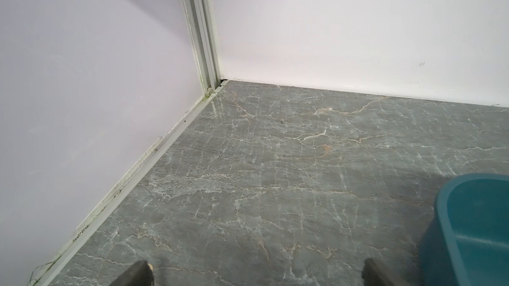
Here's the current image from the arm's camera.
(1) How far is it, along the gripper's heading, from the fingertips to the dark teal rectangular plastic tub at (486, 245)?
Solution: 0.064 m.
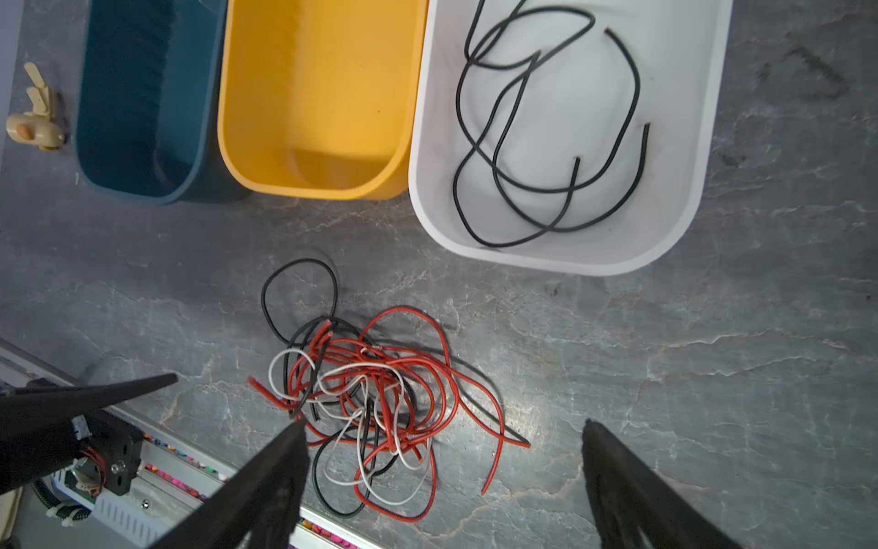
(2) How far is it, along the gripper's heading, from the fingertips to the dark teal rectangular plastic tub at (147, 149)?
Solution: 0.292 m.
